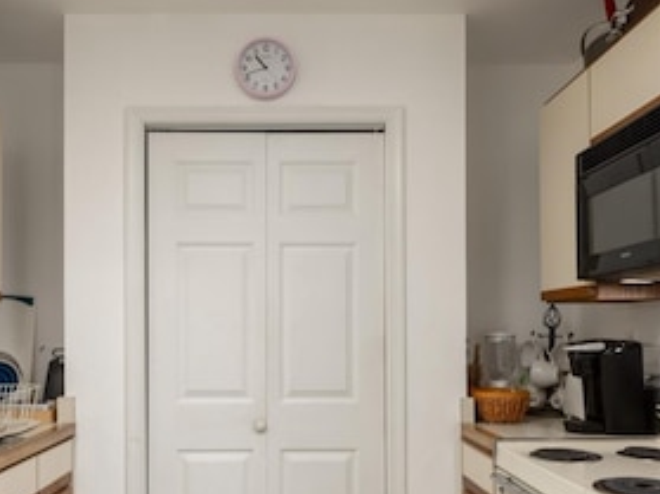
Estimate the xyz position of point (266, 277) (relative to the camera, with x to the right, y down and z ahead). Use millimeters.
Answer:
(-261, 133, 2616)

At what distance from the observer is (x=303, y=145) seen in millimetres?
2696

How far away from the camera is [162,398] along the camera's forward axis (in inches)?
99.6

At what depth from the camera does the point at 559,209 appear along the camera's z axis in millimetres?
2440

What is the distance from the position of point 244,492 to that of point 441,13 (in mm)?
2020

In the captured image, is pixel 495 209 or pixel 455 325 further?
pixel 495 209

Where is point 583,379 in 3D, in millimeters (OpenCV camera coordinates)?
(852, 462, 2271)

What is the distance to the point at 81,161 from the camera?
2.52m

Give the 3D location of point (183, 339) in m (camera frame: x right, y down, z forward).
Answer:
(-0.59, 0.38, 2.57)

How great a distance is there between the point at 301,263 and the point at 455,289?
61 cm

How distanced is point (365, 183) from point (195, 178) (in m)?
0.68

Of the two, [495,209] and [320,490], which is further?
[495,209]

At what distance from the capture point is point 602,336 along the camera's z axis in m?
2.88

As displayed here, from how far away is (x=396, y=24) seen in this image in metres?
2.70

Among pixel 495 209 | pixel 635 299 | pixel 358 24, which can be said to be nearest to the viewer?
pixel 635 299

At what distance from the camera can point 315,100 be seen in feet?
8.65

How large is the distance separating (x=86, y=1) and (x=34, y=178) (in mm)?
882

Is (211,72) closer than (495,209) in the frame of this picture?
Yes

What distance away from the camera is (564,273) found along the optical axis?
2.38m

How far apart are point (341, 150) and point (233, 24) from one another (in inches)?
24.8

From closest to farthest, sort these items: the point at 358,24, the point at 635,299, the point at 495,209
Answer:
the point at 635,299
the point at 358,24
the point at 495,209

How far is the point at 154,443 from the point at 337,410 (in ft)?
2.42

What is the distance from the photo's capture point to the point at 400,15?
270 centimetres
